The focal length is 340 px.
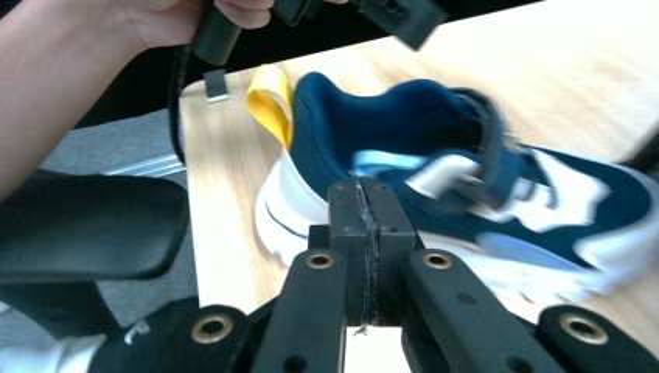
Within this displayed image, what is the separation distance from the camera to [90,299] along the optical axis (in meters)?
0.363

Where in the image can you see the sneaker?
[434,193]

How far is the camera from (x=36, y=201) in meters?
0.265

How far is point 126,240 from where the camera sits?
24.8 cm

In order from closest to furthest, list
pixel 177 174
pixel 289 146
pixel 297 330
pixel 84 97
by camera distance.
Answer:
pixel 297 330
pixel 289 146
pixel 84 97
pixel 177 174

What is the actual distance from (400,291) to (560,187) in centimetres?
13.9

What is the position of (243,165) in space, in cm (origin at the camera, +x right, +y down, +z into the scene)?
(-6.8, -1.6, 26.9)

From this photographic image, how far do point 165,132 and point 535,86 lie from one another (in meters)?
1.235

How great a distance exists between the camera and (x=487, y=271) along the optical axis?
7.15 inches

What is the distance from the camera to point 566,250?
6.40 inches

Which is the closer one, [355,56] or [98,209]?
[98,209]

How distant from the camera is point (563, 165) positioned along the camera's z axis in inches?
7.35

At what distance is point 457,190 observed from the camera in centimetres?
14.1

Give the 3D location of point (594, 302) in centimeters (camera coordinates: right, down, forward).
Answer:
(14.7, 6.5, 18.6)

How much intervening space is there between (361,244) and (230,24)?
18.5 cm

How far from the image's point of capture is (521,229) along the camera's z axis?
0.158m

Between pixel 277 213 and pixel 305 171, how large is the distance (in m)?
0.042

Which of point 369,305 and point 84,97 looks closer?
point 369,305
